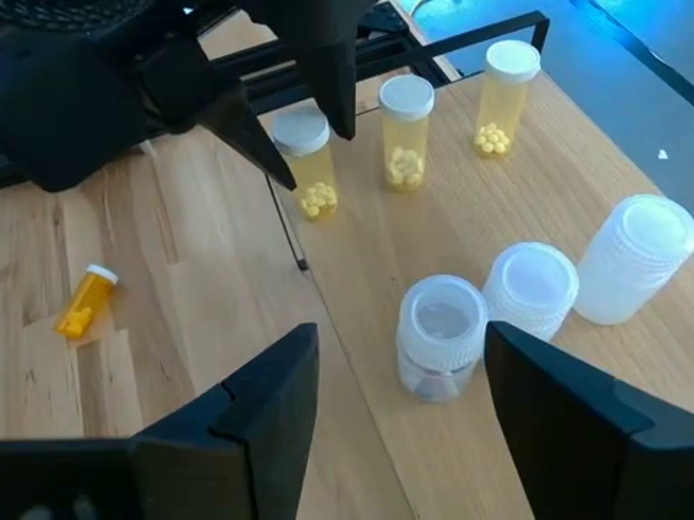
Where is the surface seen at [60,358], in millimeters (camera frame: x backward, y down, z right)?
(-399, 83, -240)

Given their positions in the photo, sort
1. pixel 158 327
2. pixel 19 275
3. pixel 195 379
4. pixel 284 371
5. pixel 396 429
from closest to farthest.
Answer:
pixel 284 371 → pixel 396 429 → pixel 195 379 → pixel 158 327 → pixel 19 275

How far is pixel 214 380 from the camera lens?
378 millimetres

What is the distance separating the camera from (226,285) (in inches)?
16.60

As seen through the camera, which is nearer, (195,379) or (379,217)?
(379,217)

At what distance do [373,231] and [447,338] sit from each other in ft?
0.36

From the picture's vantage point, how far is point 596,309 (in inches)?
8.36

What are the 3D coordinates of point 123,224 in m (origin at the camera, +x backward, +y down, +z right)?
(-0.467, -0.035, -0.219)

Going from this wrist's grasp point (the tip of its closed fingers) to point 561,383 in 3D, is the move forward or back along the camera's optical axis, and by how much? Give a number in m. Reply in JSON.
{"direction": "back", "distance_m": 0.036}

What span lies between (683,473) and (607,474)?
14 mm

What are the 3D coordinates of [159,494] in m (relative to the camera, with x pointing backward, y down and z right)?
(-0.039, 0.019, -0.015)

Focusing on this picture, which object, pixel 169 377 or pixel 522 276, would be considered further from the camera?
pixel 169 377

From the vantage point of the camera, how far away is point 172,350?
1.294 feet

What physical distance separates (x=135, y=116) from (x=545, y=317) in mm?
162

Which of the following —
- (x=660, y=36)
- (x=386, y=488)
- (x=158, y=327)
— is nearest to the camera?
(x=386, y=488)

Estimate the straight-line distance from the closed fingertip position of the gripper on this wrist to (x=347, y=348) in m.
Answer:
0.12

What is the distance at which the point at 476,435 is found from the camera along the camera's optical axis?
200 mm

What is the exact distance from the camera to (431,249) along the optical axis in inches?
9.84

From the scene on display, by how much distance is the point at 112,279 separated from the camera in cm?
42.0

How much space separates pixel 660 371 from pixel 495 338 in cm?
16.0

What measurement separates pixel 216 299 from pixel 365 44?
1.145 ft

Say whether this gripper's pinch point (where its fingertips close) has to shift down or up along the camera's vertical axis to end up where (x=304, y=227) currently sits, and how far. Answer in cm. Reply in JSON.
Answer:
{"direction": "up", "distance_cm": 3.7}

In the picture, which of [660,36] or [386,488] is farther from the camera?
[660,36]

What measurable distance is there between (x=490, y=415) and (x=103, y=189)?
1.477ft

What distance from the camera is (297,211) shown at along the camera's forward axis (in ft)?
0.89

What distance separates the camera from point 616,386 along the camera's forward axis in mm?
71

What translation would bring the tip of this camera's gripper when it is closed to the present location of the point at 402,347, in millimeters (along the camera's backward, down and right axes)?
(-70, 15, 7)
